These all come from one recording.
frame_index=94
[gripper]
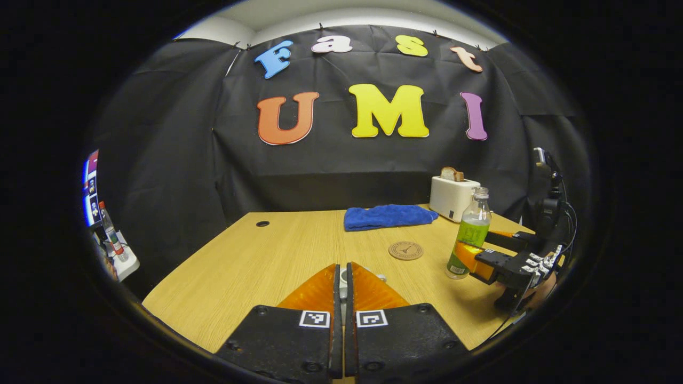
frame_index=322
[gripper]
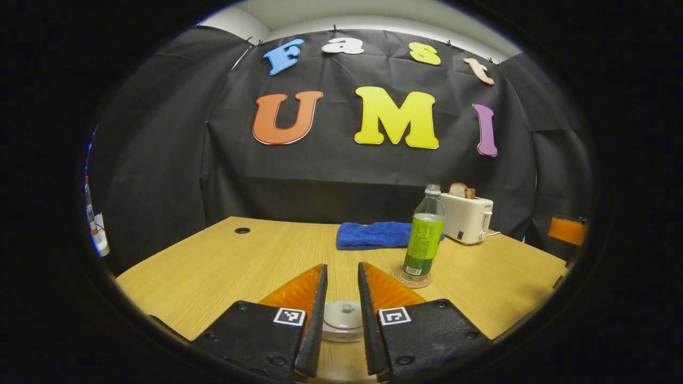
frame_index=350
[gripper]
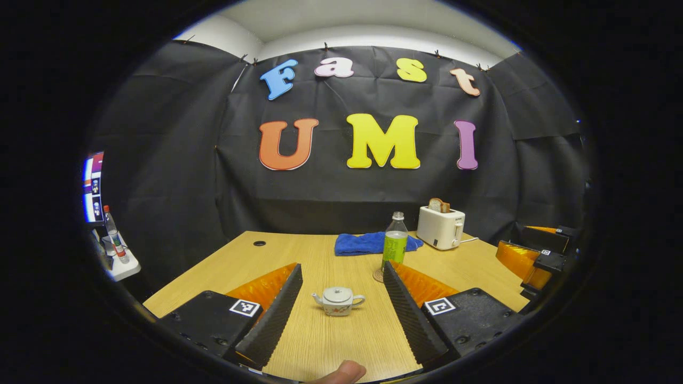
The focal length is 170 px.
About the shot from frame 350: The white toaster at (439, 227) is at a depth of 53.5cm.
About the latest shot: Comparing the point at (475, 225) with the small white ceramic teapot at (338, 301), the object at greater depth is the point at (475, 225).
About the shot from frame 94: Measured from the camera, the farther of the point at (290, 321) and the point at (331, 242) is the point at (331, 242).
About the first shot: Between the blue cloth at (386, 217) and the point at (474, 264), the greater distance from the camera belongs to the blue cloth at (386, 217).
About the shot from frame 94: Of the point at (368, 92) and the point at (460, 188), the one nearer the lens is the point at (460, 188).
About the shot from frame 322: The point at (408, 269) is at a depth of 26.5cm.
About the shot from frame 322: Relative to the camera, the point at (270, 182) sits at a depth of 62.6cm.
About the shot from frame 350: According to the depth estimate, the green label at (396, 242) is 37.5cm from the camera.
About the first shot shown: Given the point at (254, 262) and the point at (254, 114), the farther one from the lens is the point at (254, 114).
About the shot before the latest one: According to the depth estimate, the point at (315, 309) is 7.2cm from the camera.
